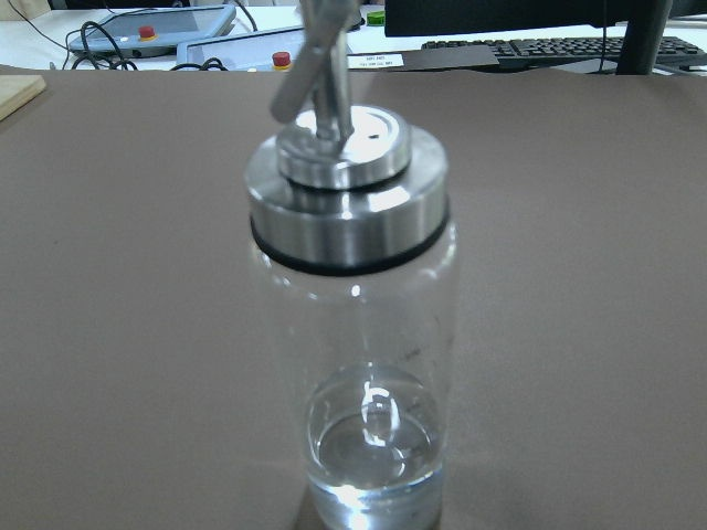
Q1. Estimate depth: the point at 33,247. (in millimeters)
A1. 382 millimeters, roughly.

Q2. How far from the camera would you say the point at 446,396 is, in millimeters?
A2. Close to 260 millimeters.

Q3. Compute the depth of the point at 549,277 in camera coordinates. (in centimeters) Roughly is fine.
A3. Close to 33 centimeters.

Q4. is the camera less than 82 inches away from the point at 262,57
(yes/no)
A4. yes

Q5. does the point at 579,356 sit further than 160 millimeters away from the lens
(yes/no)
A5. yes

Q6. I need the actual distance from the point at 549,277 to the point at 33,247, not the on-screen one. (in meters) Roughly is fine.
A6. My estimate is 0.37 meters.

